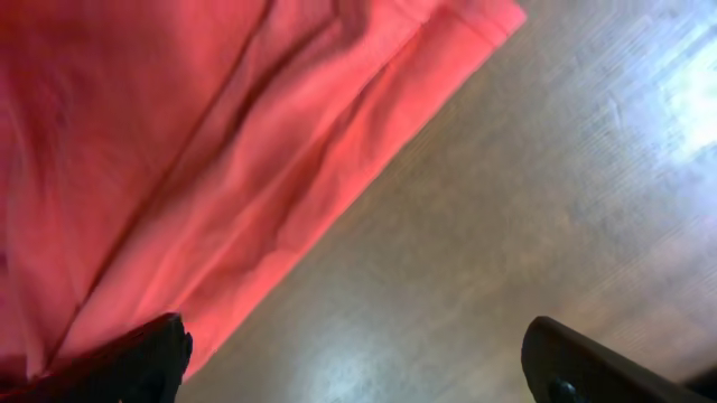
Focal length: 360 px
**What is the current distance between the fingertips and the red fabric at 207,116?
1: 13.8 cm
2: 46.7 cm
3: 25.4 cm**
1

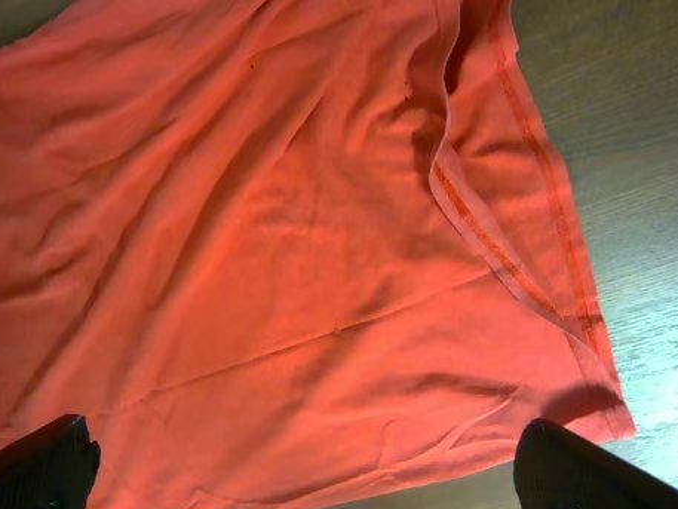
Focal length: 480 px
**What is the current distance between the fingertips and the cloth at 208,232?
1: 28.6 cm
2: 110.4 cm
3: 56.2 cm**
1

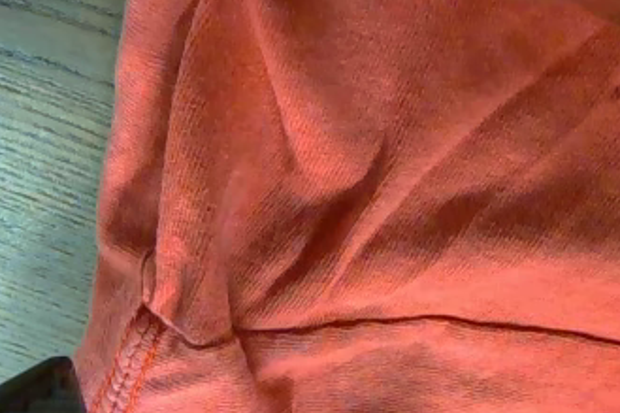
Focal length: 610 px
**What is the current distance between the fingertips and the cloth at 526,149?
1: 4.9 cm
2: 8.4 cm
3: 2.8 cm
4: 1.7 cm**
1

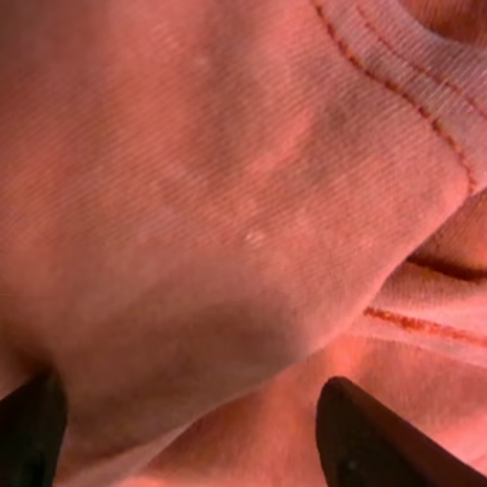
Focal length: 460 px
**What is the current distance between the fingertips and the cloth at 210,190?
1: 2.3 cm
2: 9.0 cm
3: 1.2 cm
4: 4.6 cm**
4

